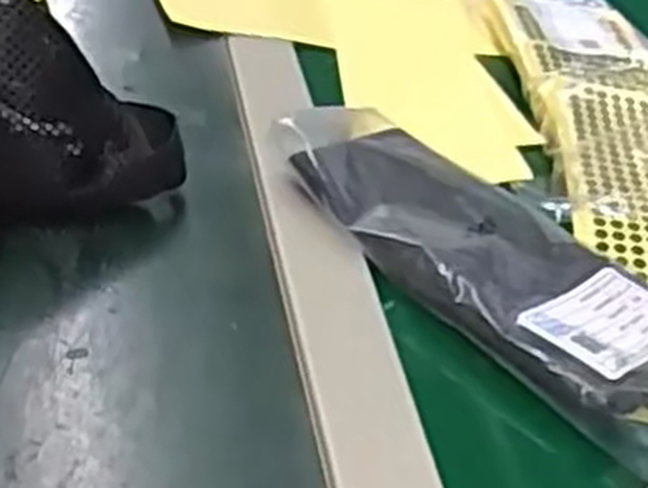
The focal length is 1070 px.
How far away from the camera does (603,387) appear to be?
16.86 inches

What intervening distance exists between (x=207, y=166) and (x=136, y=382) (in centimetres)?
14.5

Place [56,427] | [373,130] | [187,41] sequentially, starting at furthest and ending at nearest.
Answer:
1. [187,41]
2. [373,130]
3. [56,427]

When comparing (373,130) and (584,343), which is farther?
(373,130)

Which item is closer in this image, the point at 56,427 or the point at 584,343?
the point at 56,427

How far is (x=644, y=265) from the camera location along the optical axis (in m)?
0.518

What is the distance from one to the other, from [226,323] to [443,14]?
1.238 ft

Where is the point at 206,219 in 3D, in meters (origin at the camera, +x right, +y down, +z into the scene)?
(-0.053, -0.011, 0.484)

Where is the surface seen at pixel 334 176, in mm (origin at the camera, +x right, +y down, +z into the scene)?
(4, -31, 500)

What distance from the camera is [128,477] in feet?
1.185

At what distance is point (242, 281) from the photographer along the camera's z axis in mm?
444

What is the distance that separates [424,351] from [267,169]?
11.7 centimetres

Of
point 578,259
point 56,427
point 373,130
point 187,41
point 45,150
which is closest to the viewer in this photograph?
point 56,427

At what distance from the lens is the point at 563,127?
58.2 cm

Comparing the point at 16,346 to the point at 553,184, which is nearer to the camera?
the point at 16,346

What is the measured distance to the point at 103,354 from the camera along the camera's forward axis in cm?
40.3

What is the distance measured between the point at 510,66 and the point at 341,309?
0.933ft

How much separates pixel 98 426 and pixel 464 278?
17.1cm

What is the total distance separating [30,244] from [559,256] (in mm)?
237

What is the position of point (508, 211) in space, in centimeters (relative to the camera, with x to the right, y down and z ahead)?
(8.6, -1.5, 51.8)

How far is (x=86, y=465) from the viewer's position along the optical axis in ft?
1.187

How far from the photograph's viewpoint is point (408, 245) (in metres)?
0.474

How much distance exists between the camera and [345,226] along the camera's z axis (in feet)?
1.589
